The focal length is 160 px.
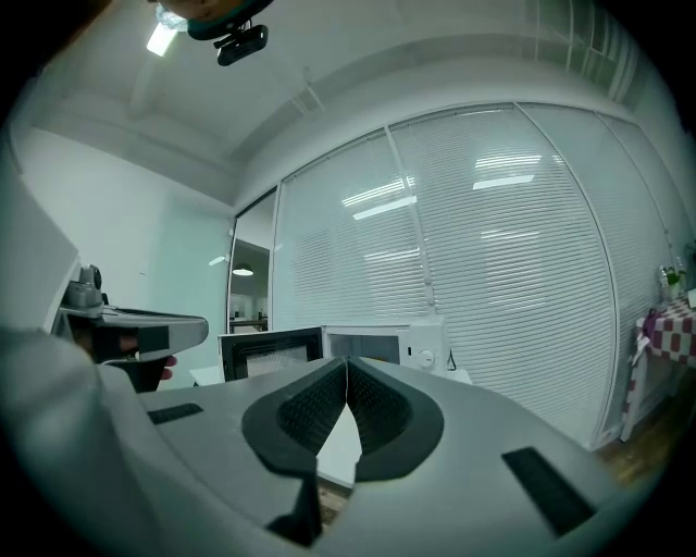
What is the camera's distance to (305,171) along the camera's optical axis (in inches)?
53.41

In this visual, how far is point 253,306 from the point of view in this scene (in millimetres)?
1945

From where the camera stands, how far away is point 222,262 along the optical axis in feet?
5.686

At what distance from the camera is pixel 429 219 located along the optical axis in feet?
2.492

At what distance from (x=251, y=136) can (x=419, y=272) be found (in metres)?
2.823

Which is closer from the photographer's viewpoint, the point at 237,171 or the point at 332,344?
the point at 332,344

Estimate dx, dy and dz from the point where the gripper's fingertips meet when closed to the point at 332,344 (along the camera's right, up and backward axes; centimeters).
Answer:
(-5.3, -21.5, -51.7)

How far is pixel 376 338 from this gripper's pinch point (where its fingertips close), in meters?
0.707

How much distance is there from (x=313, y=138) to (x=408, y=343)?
1919 millimetres

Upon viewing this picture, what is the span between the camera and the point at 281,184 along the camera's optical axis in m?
1.461

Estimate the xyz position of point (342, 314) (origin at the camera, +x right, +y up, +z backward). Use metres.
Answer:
(-0.030, -0.219, -0.926)

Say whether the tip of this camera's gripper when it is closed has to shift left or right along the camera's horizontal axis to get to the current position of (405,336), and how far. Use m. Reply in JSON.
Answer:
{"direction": "right", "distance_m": 0.167}

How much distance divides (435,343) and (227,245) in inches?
92.48

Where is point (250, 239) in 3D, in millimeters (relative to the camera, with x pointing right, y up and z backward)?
(-1226, 472, -1879)

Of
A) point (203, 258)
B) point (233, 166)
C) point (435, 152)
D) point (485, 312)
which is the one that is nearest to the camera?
point (485, 312)

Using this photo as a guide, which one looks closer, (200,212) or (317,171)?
(317,171)

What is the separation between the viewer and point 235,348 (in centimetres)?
36.5

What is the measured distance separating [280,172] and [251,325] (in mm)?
1790

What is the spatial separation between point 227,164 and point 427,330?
3.261 meters

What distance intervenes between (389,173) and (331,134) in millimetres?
862

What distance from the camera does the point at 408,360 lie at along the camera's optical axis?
1.334 ft

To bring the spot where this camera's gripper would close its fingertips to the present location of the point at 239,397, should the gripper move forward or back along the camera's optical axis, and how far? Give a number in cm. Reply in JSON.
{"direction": "back", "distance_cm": 5.4}

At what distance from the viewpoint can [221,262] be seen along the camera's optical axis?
1720 millimetres

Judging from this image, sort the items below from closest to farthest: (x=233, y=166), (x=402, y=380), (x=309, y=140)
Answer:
1. (x=402, y=380)
2. (x=309, y=140)
3. (x=233, y=166)

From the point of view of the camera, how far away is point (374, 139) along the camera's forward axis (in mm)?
1037

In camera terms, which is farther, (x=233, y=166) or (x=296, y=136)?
(x=233, y=166)

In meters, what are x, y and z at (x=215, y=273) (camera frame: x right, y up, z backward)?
(-1.568, 0.041, -1.648)
